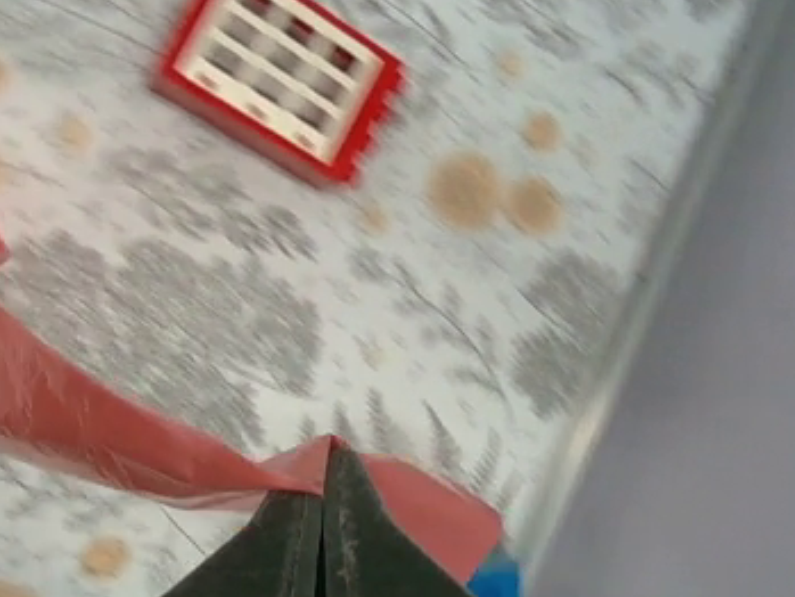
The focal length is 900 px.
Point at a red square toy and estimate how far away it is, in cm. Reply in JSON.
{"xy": [265, 64], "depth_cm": 38.4}
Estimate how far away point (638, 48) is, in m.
0.483
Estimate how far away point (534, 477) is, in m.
0.487
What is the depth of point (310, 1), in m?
0.389
